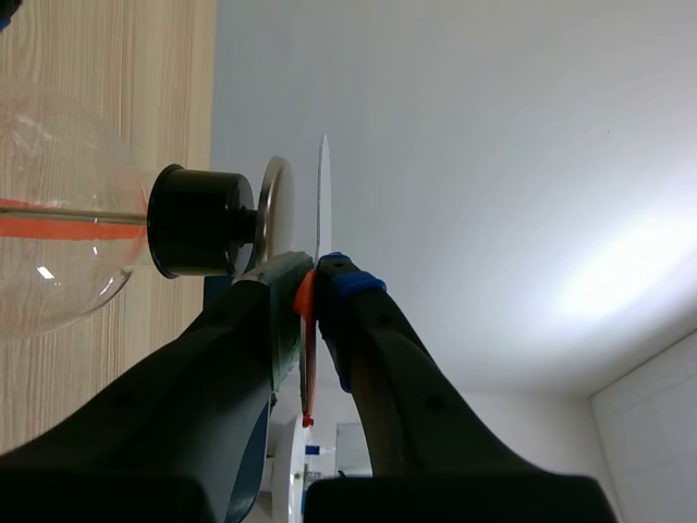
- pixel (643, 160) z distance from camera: 115.2 centimeters
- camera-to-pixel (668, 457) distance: 210.4 centimeters
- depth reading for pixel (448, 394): 6.8 centimeters
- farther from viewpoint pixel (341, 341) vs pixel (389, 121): Pixel (389, 121)
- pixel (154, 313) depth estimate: 39.5 centimeters
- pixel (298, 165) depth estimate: 116.4 centimeters
